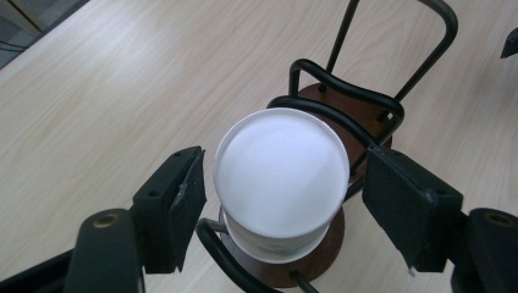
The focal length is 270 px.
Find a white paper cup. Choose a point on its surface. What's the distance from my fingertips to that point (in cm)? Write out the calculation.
Where the fingertips would meet: pixel (281, 164), depth ≈ 11.4 cm
White paper cup: pixel (281, 165), depth ≈ 9.0 cm
Forward = object depth − fingertip depth = 9.0 − 11.4 = -2.4 cm
Right of the fingertips ≈ -0.2 cm
Down from the fingertips ≈ -0.1 cm
Total distance = √(forward² + right² + down²) = √((-2.4)² + (-0.2)² + (-0.1)²) = 2.4 cm
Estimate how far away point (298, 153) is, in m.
0.092
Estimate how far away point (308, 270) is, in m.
0.210
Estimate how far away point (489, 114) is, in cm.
26.7
